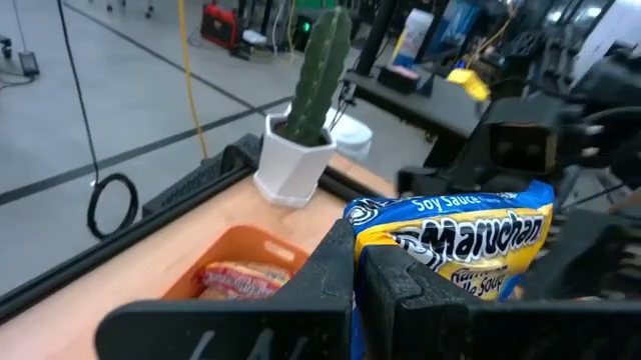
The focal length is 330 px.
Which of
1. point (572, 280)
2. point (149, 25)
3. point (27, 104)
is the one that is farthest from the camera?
point (149, 25)

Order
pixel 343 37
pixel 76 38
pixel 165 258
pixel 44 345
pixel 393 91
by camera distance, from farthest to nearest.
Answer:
pixel 76 38, pixel 393 91, pixel 343 37, pixel 165 258, pixel 44 345

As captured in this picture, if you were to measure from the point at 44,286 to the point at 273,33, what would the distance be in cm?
474.2

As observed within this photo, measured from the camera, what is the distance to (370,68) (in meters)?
1.076

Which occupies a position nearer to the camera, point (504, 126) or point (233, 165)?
point (504, 126)

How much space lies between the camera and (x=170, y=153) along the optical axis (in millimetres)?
2051

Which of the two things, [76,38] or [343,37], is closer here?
[343,37]

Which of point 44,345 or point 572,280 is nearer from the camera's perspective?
point 572,280

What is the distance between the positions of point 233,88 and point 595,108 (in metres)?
3.291

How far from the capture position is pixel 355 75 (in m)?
1.060

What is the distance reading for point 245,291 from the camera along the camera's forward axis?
373 mm

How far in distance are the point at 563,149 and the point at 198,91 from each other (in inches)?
122.11

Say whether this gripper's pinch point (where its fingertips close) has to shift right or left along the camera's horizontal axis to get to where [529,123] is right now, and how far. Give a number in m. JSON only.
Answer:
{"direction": "right", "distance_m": 0.128}

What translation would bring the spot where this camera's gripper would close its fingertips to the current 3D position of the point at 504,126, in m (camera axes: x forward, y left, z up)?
(0.117, -0.117, 0.059)

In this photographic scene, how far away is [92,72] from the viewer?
8.454 feet

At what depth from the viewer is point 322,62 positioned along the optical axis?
526 millimetres

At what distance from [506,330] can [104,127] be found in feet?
8.216

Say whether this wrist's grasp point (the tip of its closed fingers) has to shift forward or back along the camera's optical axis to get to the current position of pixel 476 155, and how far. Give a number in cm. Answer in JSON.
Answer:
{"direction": "forward", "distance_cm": 14.1}

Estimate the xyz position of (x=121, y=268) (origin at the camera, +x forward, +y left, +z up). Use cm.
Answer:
(42.6, 26.7, -11.3)

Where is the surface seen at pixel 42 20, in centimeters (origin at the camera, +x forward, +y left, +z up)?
(300.6, 262.3, 152.2)

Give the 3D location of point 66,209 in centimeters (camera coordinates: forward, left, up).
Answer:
(147.8, 118.2, -12.2)

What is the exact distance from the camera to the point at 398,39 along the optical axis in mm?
1212

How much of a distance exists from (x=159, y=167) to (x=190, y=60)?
202.2 centimetres

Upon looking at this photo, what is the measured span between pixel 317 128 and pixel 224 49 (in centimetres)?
404.0

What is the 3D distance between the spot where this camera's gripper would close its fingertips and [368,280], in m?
0.029

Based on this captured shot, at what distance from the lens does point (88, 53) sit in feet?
9.213

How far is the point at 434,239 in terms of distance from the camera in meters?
0.114
